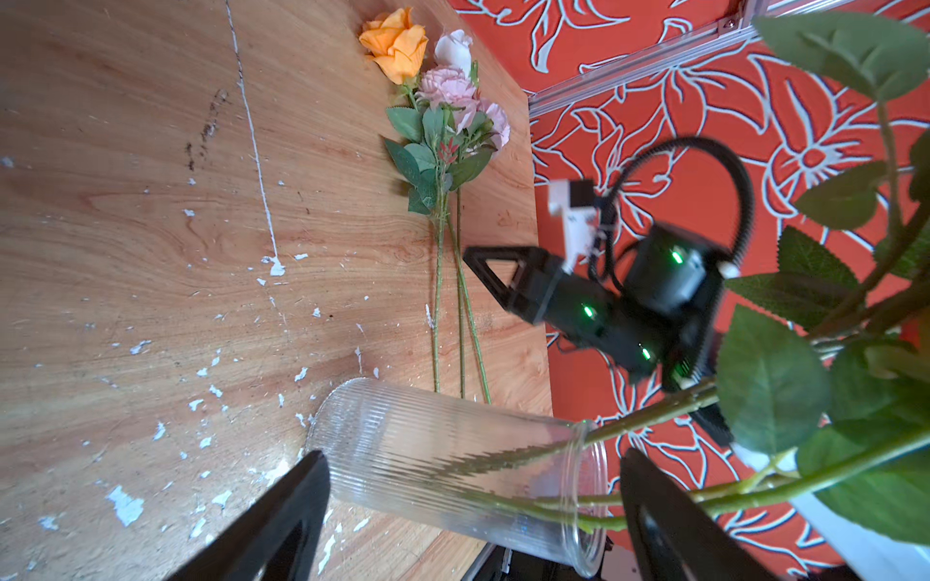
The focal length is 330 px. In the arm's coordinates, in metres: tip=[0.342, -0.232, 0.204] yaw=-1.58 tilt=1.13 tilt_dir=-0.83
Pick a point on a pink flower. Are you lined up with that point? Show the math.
Pink flower: pixel (447, 85)
Spot straight below the gripper: (197, 409)
Error right in the image ≈ 0.162 m
Error up in the image ≈ 0.295 m
Image right, in the arm's axes = (cos(yaw), sin(yaw)) = (cos(-1.58), sin(-1.58)) = (-0.009, -1.000)
Image up, in the arm's axes = (-sin(yaw), cos(yaw)) = (1.000, -0.009)
Move = error right × image right + error up × image up = 0.162 × (-0.009, -1.000) + 0.295 × (1.000, -0.009) = (0.294, -0.165) m
Target = tip + move = (0.342, -0.232) + (0.294, -0.165) = (0.636, -0.397) m
Length of the move = √(0.294² + (-0.165)²) = 0.337 m
Lined up (within 0.02 m)? 0.337 ≥ 0.02, so no
